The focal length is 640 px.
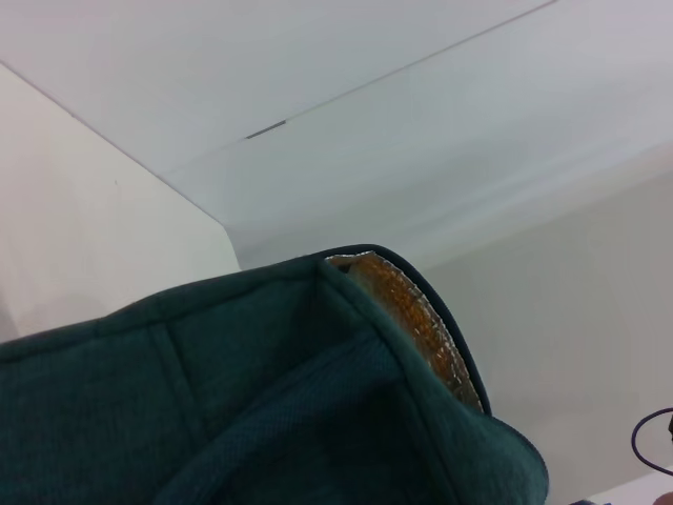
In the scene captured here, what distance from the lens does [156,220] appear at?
61.2 centimetres

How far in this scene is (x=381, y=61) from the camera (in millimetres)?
577

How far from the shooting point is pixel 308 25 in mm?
497

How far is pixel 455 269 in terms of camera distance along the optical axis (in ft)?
4.81

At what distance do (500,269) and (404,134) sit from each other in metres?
0.79

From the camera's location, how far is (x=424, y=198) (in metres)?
0.99

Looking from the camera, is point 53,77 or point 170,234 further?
point 170,234

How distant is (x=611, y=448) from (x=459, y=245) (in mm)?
552

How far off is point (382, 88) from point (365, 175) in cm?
21.2

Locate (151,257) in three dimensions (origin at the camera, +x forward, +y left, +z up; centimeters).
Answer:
(56.7, 15.7, -0.2)

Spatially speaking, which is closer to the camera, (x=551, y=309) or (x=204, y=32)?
(x=204, y=32)

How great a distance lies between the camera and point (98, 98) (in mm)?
504

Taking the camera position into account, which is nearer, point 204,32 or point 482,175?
point 204,32

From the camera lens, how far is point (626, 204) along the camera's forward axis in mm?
1415

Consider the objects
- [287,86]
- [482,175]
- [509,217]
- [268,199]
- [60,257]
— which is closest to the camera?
[60,257]

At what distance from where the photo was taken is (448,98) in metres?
0.69

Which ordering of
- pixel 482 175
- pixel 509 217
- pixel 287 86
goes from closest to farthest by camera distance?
pixel 287 86, pixel 482 175, pixel 509 217

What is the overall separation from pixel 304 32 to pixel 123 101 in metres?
0.15

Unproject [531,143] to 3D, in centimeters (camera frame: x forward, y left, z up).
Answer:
(90.4, -28.2, 15.7)

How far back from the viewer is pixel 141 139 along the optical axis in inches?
22.90

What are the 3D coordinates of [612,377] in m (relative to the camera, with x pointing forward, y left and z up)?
(1.406, -0.613, -0.265)

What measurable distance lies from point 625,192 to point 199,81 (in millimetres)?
1170

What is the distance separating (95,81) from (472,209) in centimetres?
79.1
